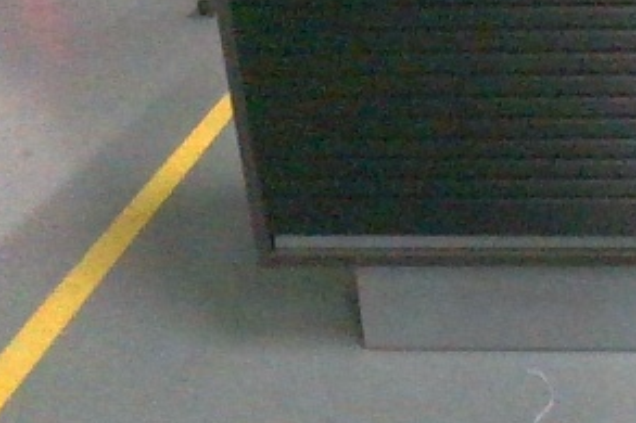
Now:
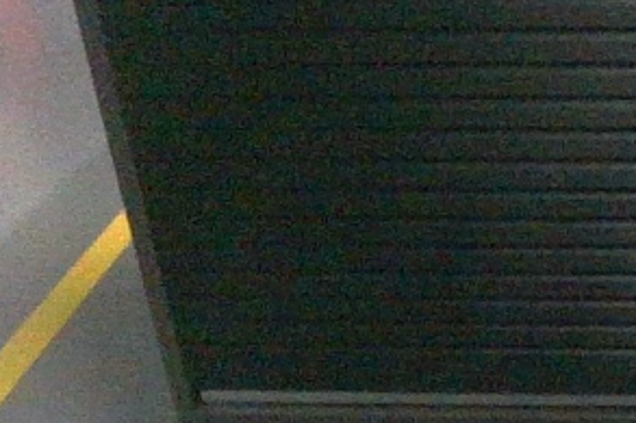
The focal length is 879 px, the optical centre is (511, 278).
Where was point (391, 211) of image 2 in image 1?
[425, 96]
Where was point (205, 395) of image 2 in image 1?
[278, 241]
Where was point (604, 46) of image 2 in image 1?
out of view
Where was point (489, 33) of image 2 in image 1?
out of view
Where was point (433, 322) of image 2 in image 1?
[453, 185]
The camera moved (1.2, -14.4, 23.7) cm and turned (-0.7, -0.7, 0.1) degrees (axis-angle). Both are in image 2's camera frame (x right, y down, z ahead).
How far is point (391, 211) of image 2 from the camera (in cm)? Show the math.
Same point in image 1: (425, 96)
Lens distortion: small
Corrected for the turn = (425, 96) rotated by (0.7, 0.7, -0.1) degrees = (435, 85)
Disparity in y = 85 − 211 = -126 px
Pixels from centre = 85 − 278 = -193 px
Depth = (focal length × move down − pixels from centre × move ahead) / disparity = (879 × (-14.4) − (-193) × 23.7) / (-126) = (-12657.6 − (-4574.1)) / (-126) = -8083.5 / (-126) = 64.2 cm
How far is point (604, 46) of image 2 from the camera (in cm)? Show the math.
Same point in image 1: out of view, so can't triangulate
Depth by eye ≈ 58.4 cm
